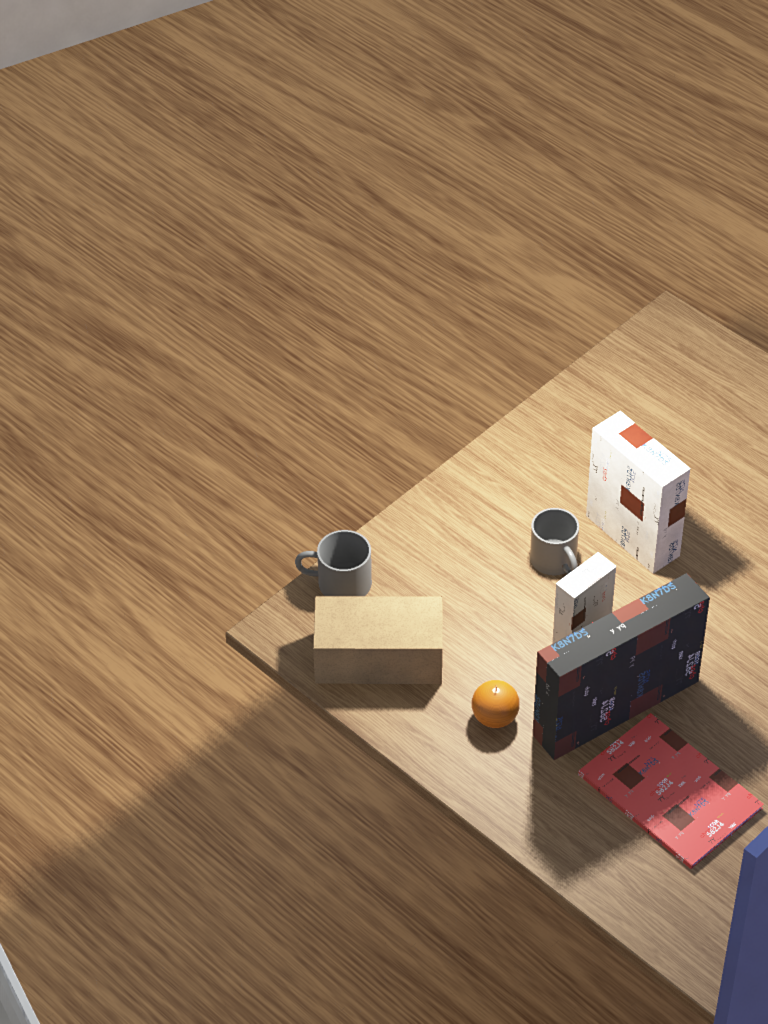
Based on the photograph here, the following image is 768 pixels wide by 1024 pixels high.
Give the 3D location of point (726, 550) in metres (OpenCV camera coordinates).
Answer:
(0.553, 0.062, 4.016)

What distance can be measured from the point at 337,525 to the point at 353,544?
1.018 meters

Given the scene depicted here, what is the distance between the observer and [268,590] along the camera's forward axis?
4873mm

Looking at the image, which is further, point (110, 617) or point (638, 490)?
point (110, 617)

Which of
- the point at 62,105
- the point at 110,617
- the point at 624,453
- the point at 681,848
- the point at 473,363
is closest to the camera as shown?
the point at 681,848

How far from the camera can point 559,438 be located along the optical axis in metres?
4.184

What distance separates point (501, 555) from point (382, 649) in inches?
13.12

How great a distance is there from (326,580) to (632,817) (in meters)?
0.627

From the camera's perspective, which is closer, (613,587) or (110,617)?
(613,587)

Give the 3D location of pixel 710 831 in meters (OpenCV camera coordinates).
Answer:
(0.478, 0.468, 3.644)

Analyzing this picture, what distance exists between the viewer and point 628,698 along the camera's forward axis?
3.748 metres

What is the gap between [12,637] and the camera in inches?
189.08

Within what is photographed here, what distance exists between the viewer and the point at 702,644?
12.363ft

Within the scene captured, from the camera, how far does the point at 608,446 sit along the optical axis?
12.792ft

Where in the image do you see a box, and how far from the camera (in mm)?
(619, 666), 3669 mm

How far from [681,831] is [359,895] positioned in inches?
36.40

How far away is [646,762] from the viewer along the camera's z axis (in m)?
3.728

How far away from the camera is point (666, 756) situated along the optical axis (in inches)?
147.02
